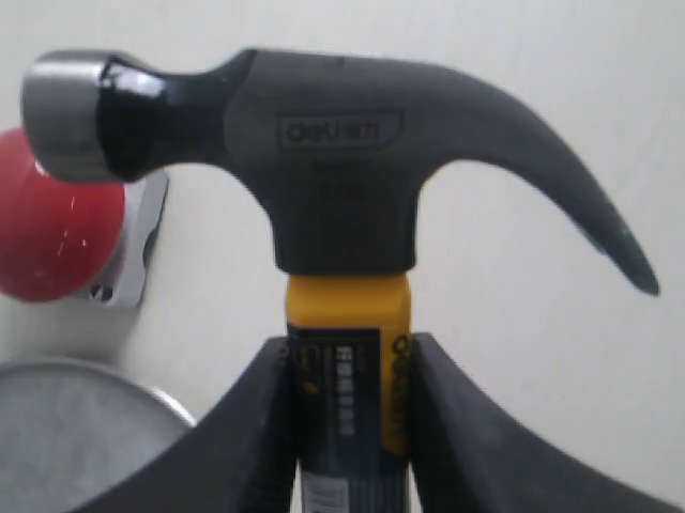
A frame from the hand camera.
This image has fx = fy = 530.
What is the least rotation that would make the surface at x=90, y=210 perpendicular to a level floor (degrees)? 39 deg
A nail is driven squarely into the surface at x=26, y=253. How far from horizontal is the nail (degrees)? 50 deg
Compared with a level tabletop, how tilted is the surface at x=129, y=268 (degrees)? 88 deg
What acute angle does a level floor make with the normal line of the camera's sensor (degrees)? 79 deg
